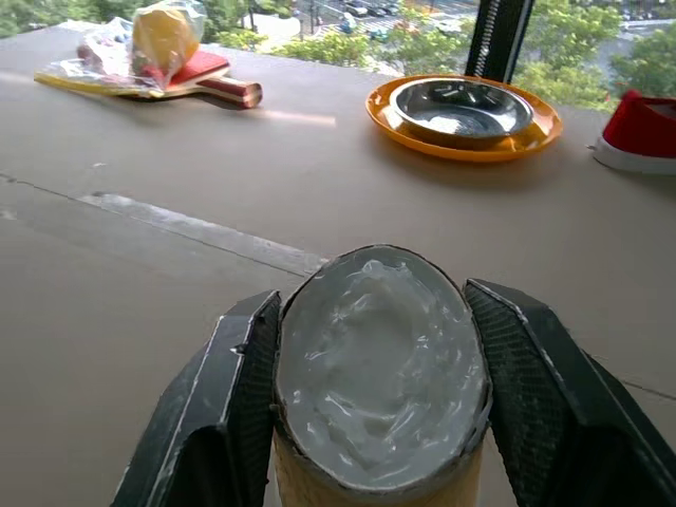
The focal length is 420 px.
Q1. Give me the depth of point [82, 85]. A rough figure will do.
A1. 0.48 m

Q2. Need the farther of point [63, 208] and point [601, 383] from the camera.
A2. Point [63, 208]

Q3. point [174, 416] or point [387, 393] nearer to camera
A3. Point [174, 416]

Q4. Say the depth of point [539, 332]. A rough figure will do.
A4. 0.07 m

